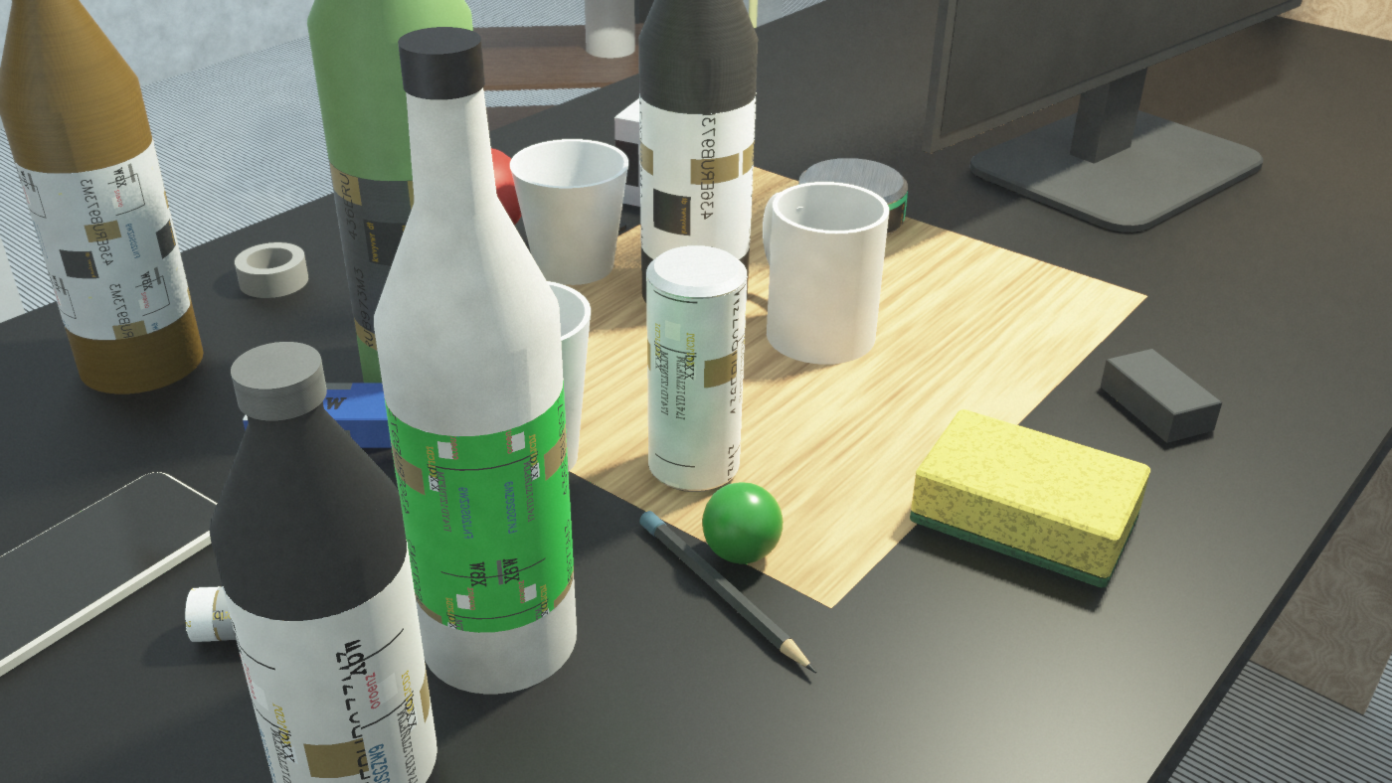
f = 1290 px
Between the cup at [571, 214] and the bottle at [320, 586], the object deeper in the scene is the cup.
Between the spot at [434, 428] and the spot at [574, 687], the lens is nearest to the spot at [434, 428].
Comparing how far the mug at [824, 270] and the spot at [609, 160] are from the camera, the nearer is the mug at [824, 270].
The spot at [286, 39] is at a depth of 157.4 inches.
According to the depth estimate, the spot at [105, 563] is 26.2 inches from the camera.
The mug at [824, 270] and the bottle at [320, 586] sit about 17.2 inches from each other.
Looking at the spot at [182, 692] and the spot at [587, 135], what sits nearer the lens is the spot at [182, 692].
